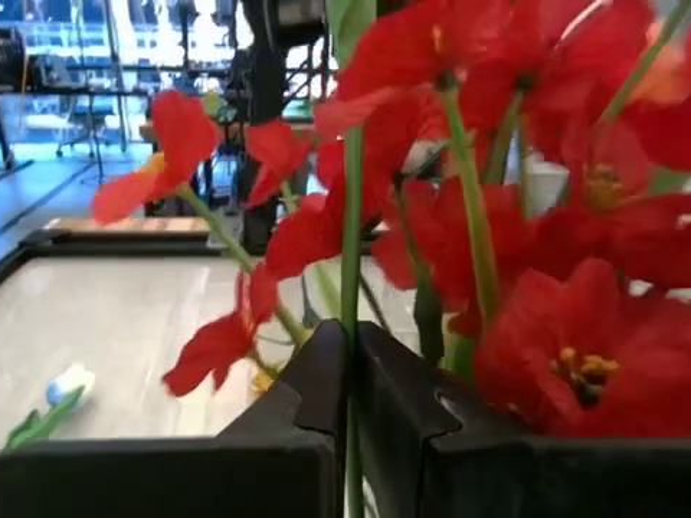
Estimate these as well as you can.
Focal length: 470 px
Q: Compute the depth of pixel (123, 112) in camera coordinates.
(A) 4.141 m (B) 7.040 m (C) 2.436 m (D) 1.433 m
A: A
Q: distance camera pixel (580, 233)
(A) 0.156 m (B) 0.104 m
A: B
Q: From the camera, how far is pixel (542, 259)?
(A) 0.105 m (B) 0.034 m (C) 0.184 m (D) 0.060 m
A: A
Q: Is pixel (575, 307) more in the foreground than pixel (46, 48)?
(A) No (B) Yes
A: B
Q: How far does the camera sit from pixel (537, 232)?
(A) 0.104 m (B) 0.181 m (C) 0.315 m
A: A
